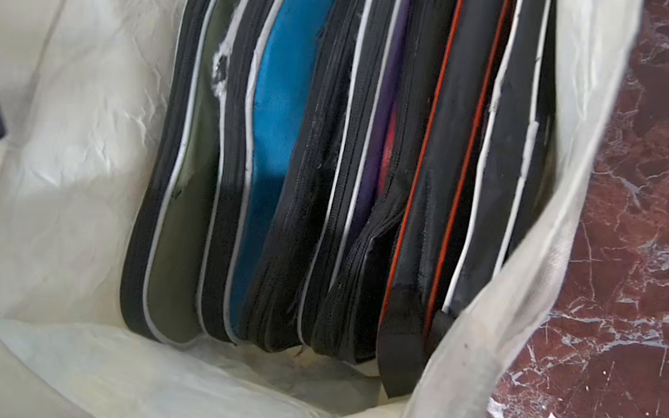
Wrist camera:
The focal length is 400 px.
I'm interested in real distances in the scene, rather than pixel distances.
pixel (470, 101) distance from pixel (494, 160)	3 centimeters.
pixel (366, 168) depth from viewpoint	21 centimeters.
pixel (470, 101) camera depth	18 centimeters.
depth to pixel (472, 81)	18 centimeters.
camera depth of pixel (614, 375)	30 centimeters.
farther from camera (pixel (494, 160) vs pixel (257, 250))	Pixel (257, 250).
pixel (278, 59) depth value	21 centimeters.
